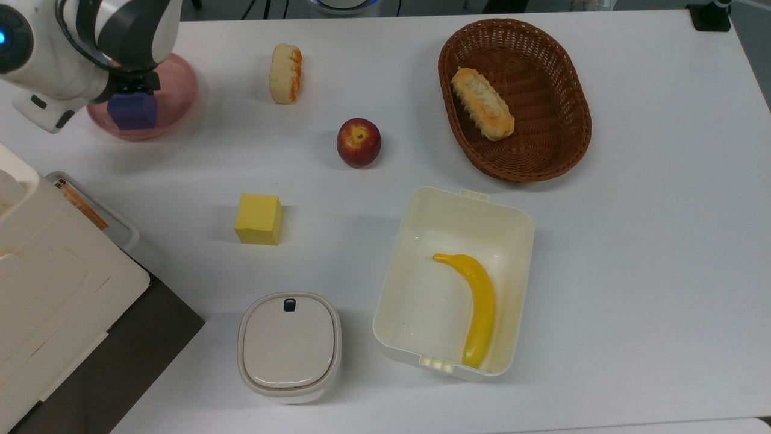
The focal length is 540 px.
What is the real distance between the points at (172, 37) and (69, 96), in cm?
16.6
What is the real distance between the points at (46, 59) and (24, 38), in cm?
3.1
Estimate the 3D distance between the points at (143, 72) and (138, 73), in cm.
0.7
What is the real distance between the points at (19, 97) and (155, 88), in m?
0.19
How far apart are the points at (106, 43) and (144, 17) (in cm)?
5.6
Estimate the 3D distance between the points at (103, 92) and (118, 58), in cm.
15.9
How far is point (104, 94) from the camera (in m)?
0.77
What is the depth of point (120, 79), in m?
0.80
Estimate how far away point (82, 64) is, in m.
0.67
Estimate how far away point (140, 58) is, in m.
0.63
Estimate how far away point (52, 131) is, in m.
0.72
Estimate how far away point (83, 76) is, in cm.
68.2
